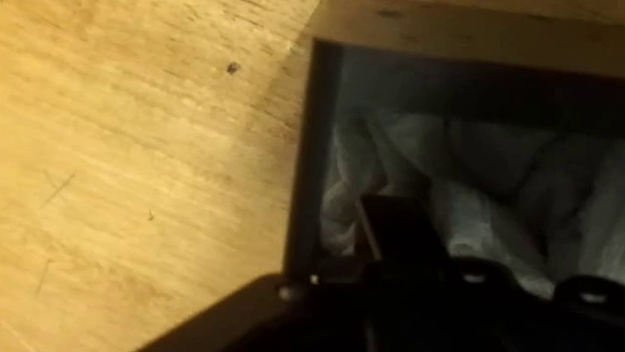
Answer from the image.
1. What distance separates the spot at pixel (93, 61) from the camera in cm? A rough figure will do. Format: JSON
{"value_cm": 25}
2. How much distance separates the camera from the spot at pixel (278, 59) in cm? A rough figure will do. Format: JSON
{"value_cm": 25}
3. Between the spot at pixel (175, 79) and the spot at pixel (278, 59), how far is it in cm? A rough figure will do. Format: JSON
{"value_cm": 4}
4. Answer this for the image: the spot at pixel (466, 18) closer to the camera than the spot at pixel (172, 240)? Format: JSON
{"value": true}
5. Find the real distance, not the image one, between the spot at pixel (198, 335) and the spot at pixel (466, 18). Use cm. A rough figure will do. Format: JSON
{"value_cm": 13}
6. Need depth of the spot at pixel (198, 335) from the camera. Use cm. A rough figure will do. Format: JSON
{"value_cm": 11}
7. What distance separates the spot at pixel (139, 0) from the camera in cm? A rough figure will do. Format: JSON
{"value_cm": 25}
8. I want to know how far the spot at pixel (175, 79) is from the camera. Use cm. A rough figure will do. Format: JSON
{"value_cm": 25}
